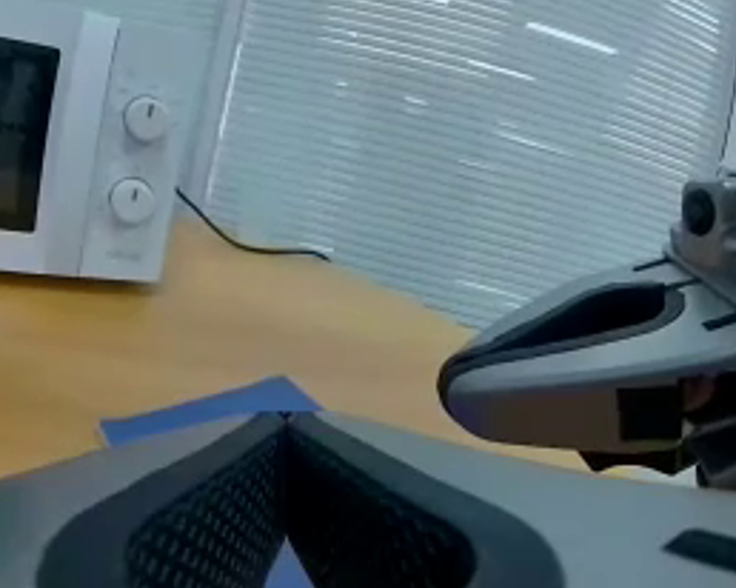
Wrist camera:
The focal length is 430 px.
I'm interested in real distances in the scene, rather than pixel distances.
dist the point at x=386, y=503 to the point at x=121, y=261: 367 mm
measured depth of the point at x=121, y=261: 357 mm
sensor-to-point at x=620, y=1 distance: 716 mm
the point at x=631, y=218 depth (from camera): 861 mm
